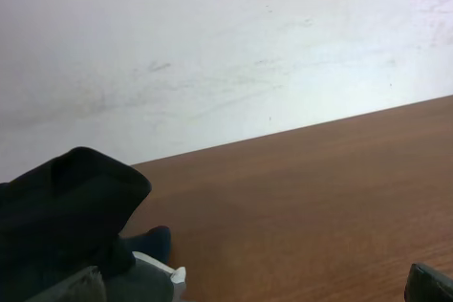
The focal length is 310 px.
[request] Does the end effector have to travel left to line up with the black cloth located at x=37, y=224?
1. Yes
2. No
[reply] 1
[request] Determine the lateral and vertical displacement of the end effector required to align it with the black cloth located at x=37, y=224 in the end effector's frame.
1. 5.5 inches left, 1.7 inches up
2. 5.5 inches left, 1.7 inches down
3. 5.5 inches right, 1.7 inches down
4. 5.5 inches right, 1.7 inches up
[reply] 2
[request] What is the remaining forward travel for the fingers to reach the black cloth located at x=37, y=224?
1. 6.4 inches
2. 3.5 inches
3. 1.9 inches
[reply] 2
